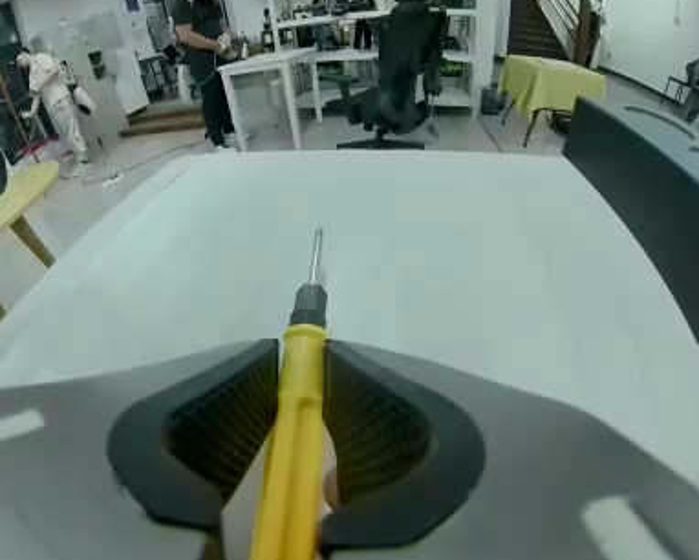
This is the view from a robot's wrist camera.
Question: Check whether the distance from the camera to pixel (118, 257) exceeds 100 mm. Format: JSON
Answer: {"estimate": true}

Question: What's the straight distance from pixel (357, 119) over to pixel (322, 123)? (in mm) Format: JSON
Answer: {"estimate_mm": 1248}

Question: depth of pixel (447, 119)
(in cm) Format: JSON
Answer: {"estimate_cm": 238.8}

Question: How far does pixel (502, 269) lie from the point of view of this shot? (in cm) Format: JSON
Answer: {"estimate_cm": 17.5}

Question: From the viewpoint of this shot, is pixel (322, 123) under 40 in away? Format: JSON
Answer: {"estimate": false}

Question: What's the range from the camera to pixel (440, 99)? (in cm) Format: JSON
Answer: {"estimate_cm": 238.7}

